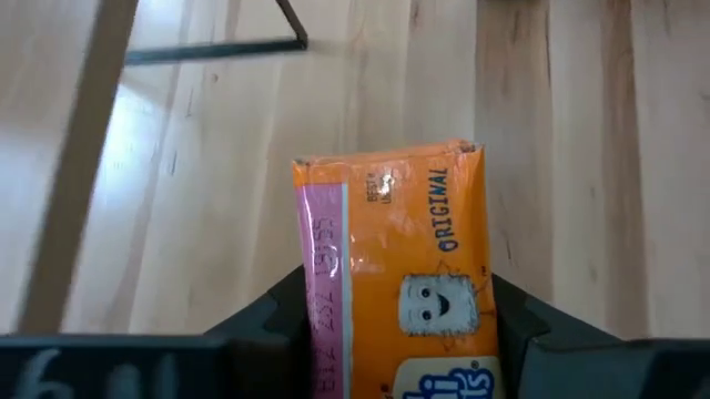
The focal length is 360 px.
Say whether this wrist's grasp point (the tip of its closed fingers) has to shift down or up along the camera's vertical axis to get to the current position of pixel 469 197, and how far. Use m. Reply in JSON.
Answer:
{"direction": "up", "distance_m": 0.020}

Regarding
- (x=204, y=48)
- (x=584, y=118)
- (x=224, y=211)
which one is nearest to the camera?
(x=584, y=118)

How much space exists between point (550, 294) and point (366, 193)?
171mm

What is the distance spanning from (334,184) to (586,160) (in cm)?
19.2

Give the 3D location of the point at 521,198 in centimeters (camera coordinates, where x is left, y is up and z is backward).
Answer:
(-9.6, 0.2, -20.8)

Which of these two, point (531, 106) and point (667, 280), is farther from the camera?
point (531, 106)

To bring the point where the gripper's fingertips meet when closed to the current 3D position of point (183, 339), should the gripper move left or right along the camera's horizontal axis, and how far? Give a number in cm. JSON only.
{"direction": "left", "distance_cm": 2.7}

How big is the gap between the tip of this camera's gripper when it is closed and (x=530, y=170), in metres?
0.14

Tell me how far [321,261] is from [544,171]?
0.18 meters

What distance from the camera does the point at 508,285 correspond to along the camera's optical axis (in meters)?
0.08

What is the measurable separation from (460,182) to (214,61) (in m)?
0.27

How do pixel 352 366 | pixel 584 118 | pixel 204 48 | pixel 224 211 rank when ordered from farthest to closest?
pixel 204 48 > pixel 224 211 > pixel 584 118 > pixel 352 366

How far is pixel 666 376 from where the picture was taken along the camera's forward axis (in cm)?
3.6

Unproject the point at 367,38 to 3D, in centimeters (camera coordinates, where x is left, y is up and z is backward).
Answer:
(-0.7, 11.6, -25.3)

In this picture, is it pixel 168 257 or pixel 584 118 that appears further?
pixel 168 257

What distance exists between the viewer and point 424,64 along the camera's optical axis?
0.24m

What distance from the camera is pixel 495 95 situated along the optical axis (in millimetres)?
224

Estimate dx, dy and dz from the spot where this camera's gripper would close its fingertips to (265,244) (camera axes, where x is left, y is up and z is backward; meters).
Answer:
(0.071, -0.009, -0.129)

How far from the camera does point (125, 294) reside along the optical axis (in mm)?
255

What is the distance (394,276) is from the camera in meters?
0.07

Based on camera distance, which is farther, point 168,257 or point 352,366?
point 168,257

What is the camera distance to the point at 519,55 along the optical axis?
0.741 feet

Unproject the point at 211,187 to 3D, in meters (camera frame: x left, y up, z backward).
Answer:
(0.105, 0.011, -0.257)

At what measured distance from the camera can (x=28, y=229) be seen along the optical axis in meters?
0.09

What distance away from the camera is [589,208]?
0.654ft

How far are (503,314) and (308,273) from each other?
37 millimetres
